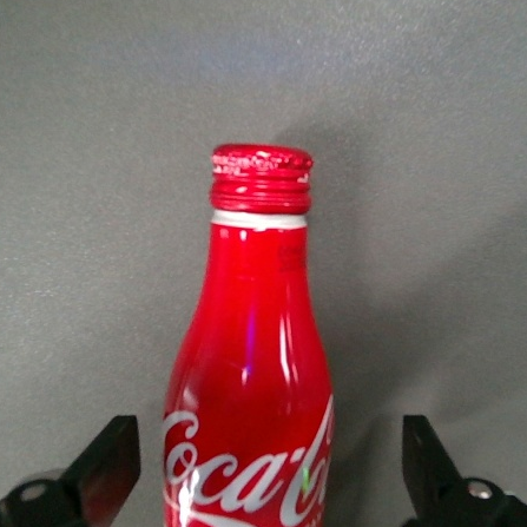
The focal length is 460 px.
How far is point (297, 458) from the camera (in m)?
0.122
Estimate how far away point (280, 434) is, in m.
0.120
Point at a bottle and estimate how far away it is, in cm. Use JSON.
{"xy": [248, 409], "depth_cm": 11.9}
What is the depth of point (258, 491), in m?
0.120
